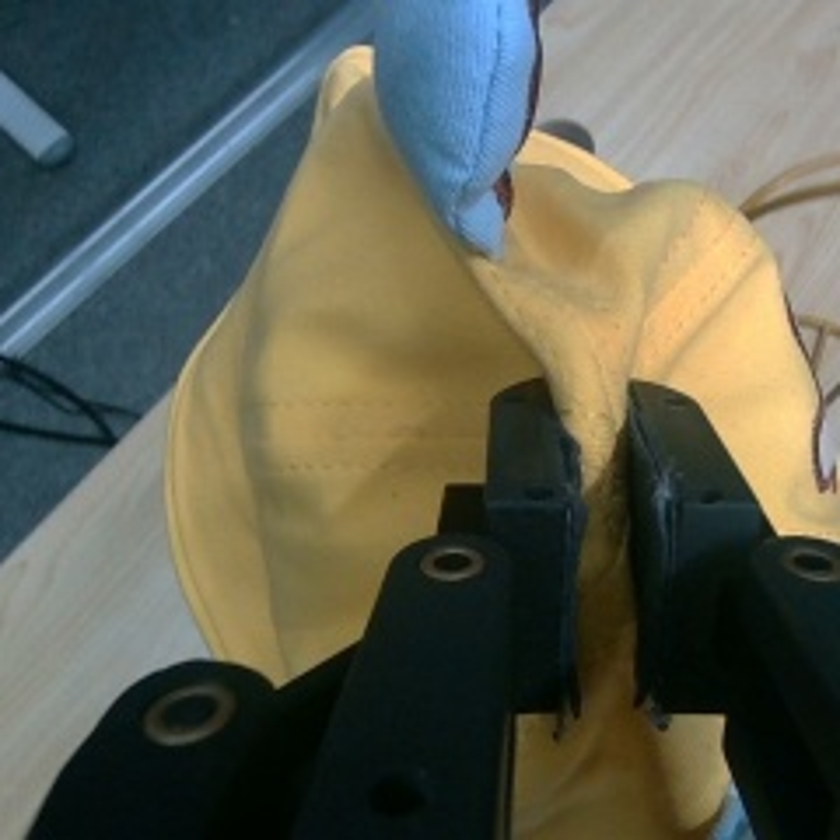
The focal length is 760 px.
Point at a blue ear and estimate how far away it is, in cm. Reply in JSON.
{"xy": [453, 43], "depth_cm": 8.9}
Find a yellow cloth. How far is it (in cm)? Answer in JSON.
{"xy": [379, 327], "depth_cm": 14.0}
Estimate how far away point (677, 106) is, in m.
0.535
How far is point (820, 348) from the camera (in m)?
0.477
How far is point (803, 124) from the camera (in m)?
0.526
